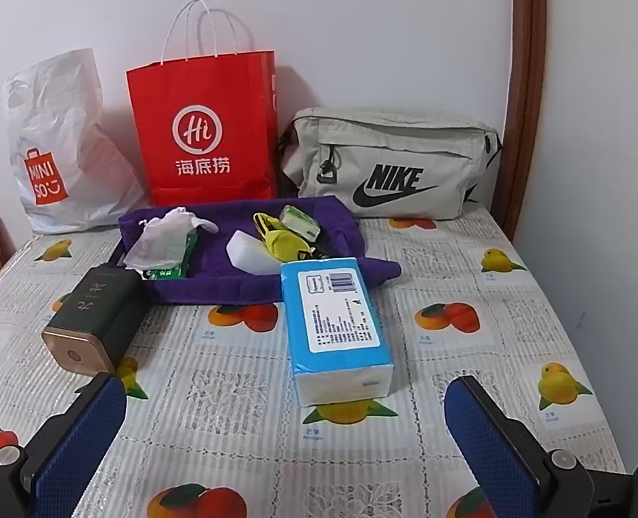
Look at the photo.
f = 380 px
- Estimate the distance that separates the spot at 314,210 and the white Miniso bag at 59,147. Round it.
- 44 centimeters
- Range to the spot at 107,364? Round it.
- 33 centimeters
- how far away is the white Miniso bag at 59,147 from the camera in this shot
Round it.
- 48 centimeters
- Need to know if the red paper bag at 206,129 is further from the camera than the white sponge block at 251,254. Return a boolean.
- true
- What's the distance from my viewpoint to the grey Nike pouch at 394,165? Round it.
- 58 centimeters
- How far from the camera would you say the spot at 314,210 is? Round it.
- 61 centimeters
